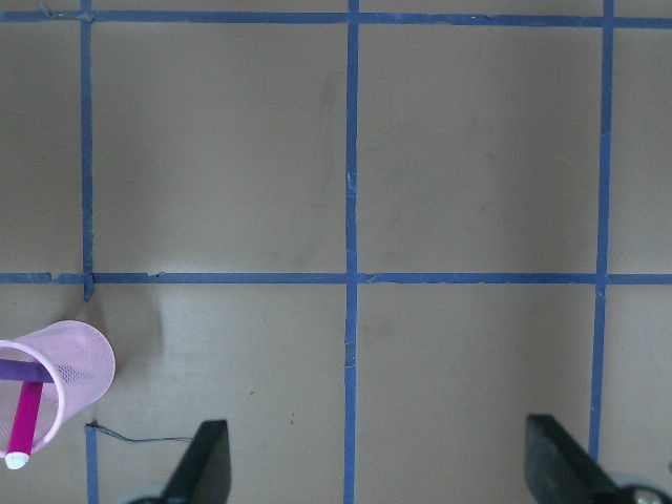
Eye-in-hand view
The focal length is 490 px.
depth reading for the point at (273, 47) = 445 mm
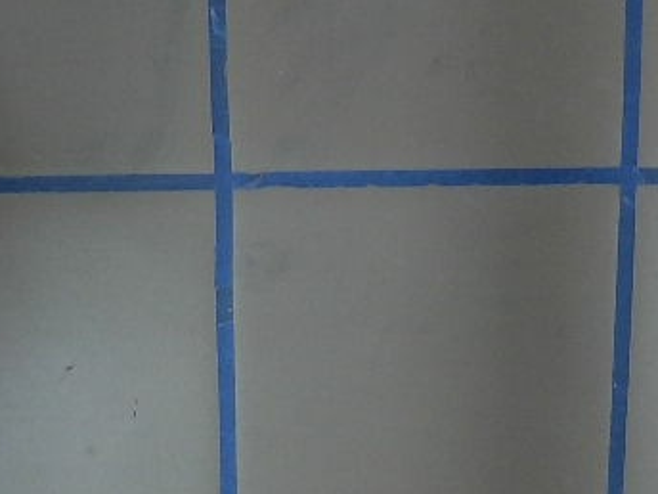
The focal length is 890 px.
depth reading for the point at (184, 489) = 543 mm
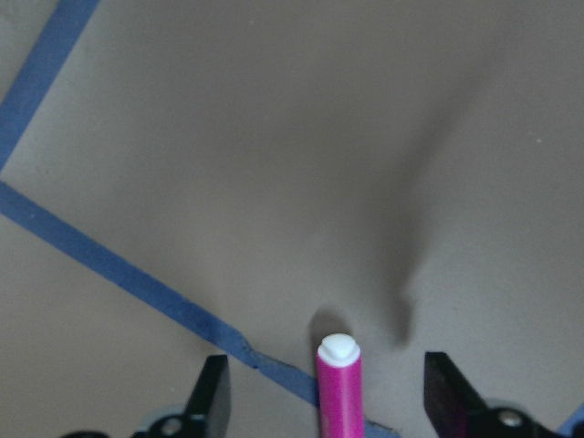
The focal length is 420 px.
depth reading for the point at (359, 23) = 131 mm
